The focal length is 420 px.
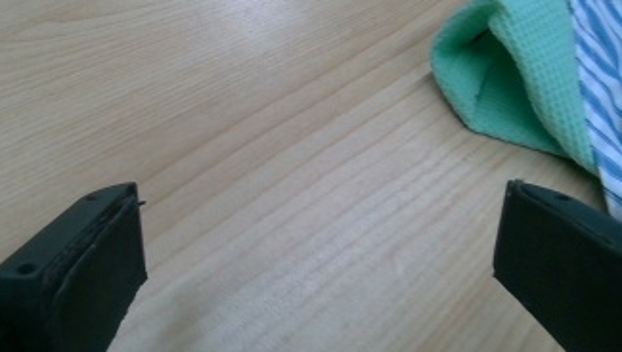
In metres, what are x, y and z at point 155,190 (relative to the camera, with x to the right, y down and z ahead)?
(-0.055, 0.005, 0.143)

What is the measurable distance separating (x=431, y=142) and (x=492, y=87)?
1.53 inches

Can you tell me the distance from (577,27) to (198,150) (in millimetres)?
160

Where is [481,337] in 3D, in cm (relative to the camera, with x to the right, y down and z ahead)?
(5.1, 4.9, 13.0)

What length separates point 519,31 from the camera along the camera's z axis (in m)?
0.15

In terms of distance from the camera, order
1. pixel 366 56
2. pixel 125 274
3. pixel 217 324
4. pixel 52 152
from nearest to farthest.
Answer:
pixel 125 274 → pixel 217 324 → pixel 52 152 → pixel 366 56

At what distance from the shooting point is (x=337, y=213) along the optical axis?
0.15 m

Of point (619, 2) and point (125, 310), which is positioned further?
point (619, 2)

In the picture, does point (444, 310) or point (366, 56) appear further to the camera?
point (366, 56)

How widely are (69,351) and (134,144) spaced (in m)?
0.10

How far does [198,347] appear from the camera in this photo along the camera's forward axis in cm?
11.9

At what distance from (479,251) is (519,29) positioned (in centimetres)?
8.0

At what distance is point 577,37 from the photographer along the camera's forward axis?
0.18 metres

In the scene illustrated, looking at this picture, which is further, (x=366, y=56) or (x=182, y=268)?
(x=366, y=56)

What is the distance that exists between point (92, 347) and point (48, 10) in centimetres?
18.2

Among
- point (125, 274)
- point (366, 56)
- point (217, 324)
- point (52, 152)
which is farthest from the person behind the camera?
point (366, 56)

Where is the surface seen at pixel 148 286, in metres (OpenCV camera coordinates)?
(-0.051, 0.035, 0.126)

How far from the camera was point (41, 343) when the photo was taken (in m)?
0.06

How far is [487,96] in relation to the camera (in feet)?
0.58

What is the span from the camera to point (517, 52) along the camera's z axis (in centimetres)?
15.4

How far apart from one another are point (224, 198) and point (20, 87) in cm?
10.2

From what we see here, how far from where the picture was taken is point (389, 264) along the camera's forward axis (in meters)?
0.14

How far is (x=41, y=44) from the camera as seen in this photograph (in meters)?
0.17
